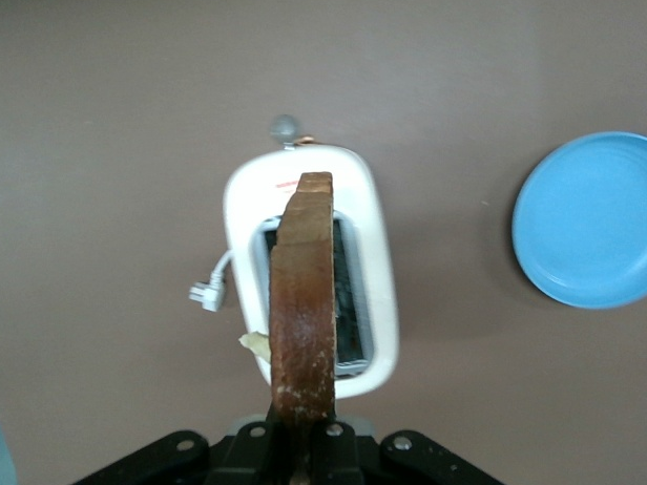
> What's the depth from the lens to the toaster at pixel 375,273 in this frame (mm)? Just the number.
336
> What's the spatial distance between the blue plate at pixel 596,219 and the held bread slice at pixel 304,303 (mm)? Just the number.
472
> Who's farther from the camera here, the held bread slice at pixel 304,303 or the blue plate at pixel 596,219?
blue plate
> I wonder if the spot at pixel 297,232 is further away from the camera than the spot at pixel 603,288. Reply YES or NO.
NO
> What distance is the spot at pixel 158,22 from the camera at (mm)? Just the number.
464
